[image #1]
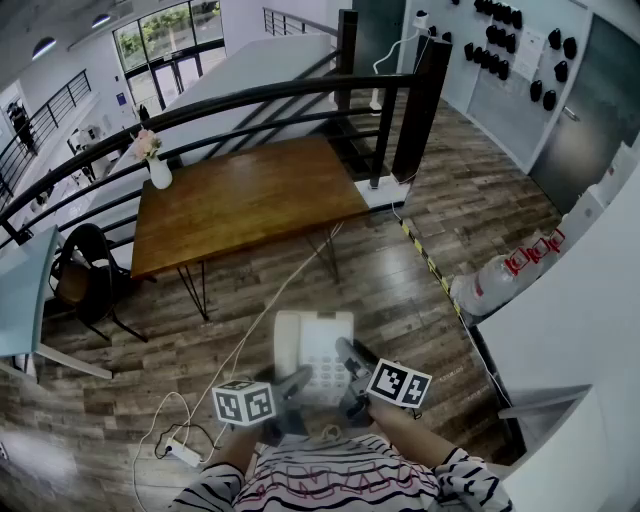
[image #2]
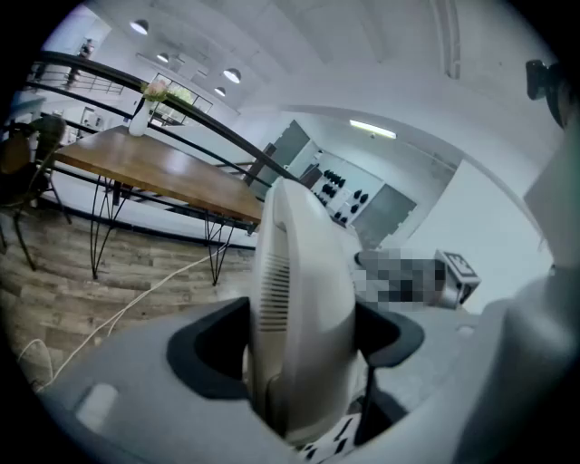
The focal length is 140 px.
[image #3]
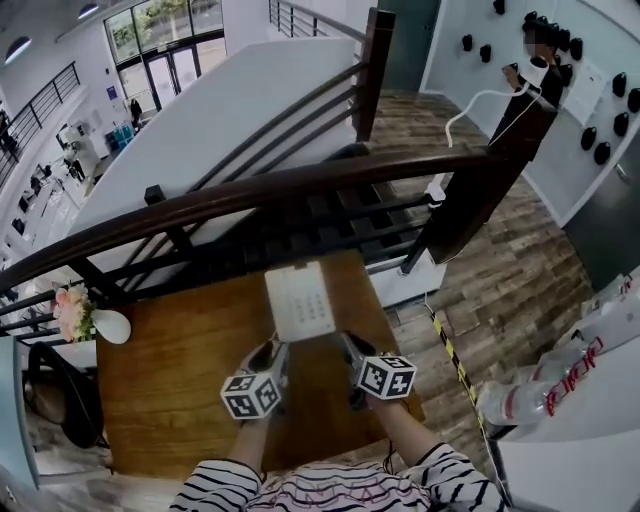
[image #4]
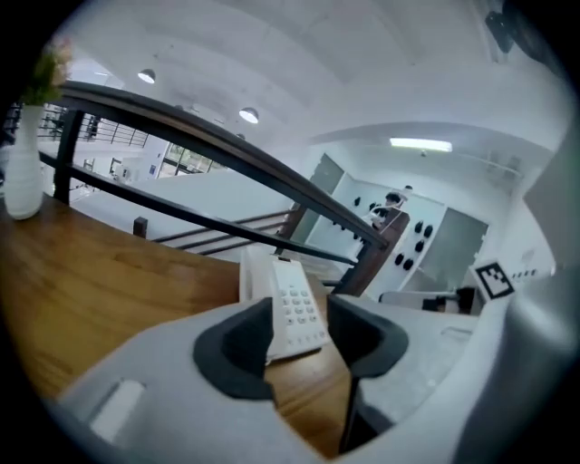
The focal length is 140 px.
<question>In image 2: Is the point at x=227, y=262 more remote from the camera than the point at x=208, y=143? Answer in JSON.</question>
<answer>{"result": false}</answer>
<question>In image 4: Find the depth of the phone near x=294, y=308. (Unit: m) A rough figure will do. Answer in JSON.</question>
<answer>{"result_m": 0.4}</answer>
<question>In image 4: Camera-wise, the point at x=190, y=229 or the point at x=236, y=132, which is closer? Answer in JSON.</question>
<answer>{"result": "point at x=190, y=229"}</answer>
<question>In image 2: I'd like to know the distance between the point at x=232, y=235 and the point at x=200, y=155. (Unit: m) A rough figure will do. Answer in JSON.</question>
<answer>{"result_m": 1.9}</answer>
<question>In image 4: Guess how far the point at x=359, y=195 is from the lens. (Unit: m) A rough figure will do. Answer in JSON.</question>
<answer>{"result_m": 4.7}</answer>
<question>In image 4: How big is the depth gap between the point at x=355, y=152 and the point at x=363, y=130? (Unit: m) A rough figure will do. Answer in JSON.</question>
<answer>{"result_m": 2.7}</answer>
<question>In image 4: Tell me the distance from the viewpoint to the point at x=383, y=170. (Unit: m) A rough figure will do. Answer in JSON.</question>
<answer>{"result_m": 4.0}</answer>
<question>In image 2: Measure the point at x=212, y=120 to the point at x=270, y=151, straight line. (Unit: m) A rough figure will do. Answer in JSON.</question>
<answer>{"result_m": 2.3}</answer>
